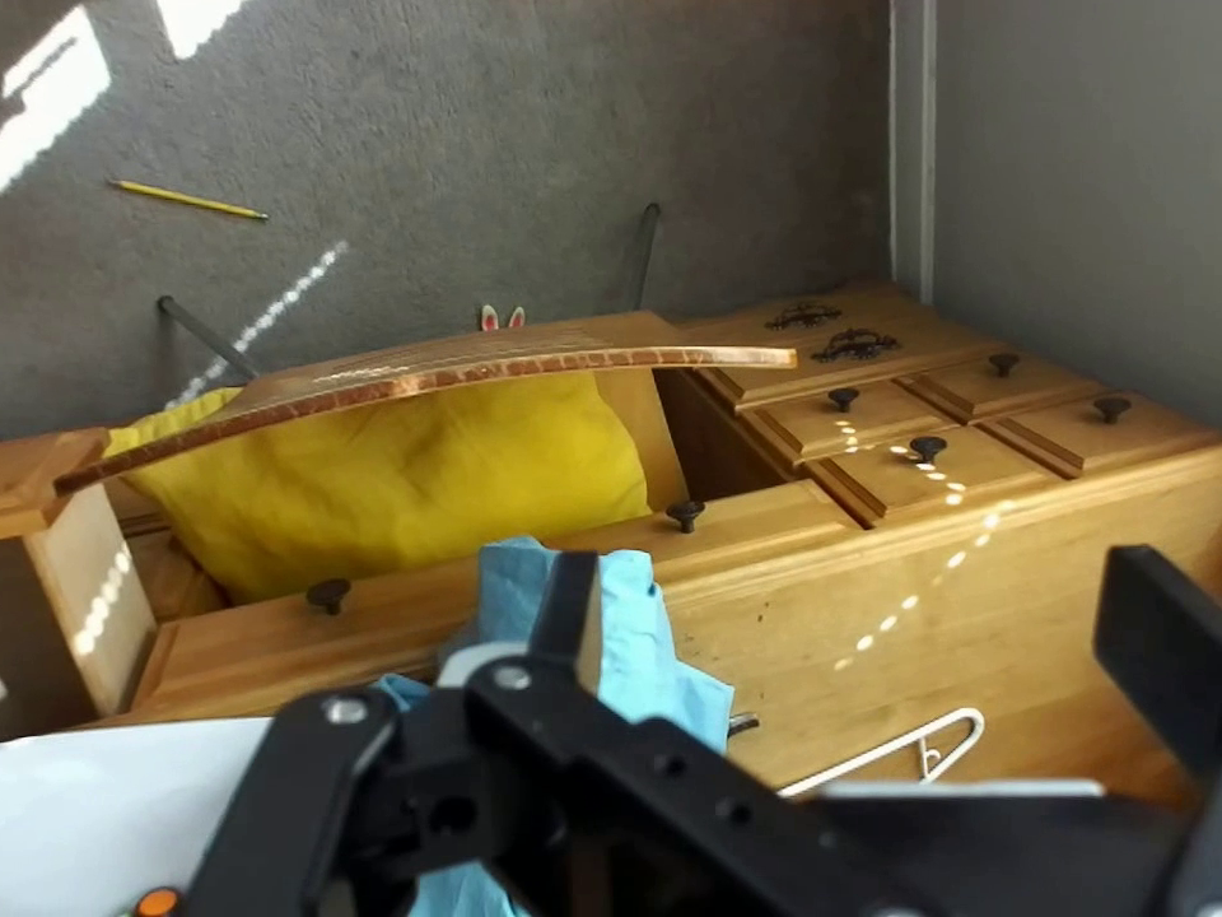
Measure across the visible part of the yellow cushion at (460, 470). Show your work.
Actual size ≈ 39.7 cm
Opposite edges: (174, 532), (627, 434)
Size in pixels = sqrt((627 - 174)^2 + (532 - 434)^2) = 463 px
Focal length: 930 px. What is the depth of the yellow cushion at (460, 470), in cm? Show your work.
Distance = focal length * actual size / size in pixels = 930 * 39.7 / 463 = 79.7 cm
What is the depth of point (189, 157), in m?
1.11
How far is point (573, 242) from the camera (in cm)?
127.7
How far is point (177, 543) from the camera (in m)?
0.83
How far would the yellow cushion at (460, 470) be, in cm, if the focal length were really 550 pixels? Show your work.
Distance = focal length * actual size / size in pixels = 550 * 39.7 / 463 = 47.2 cm
